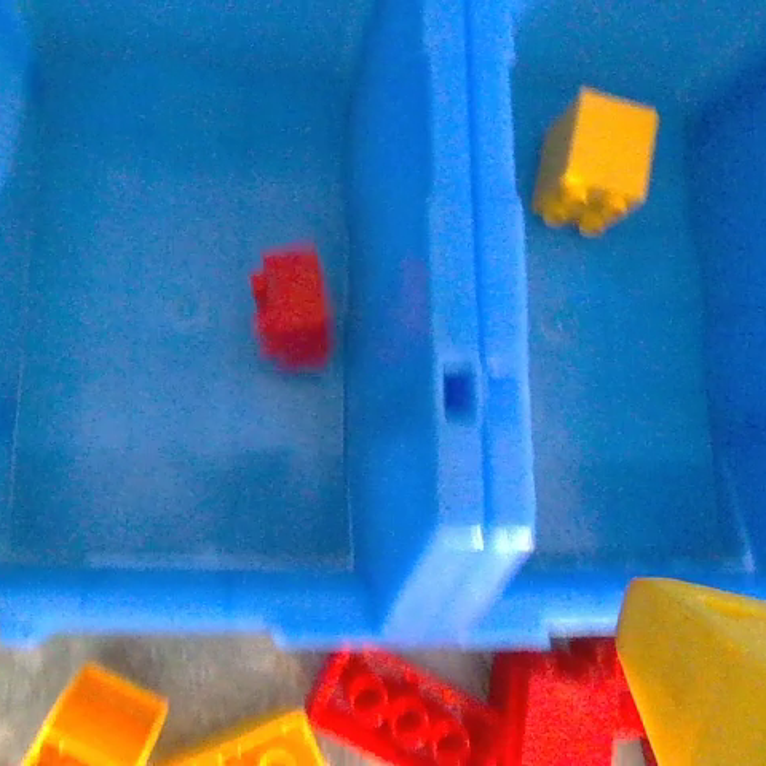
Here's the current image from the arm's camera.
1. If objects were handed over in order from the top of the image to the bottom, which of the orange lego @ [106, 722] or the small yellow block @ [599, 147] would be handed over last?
the orange lego
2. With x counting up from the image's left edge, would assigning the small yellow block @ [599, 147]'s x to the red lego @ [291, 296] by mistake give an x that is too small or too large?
too large
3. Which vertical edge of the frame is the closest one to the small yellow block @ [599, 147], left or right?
right
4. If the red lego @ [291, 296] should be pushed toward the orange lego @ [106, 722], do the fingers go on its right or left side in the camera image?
right
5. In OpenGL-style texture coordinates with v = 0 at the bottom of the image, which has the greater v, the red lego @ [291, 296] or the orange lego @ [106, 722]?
the red lego
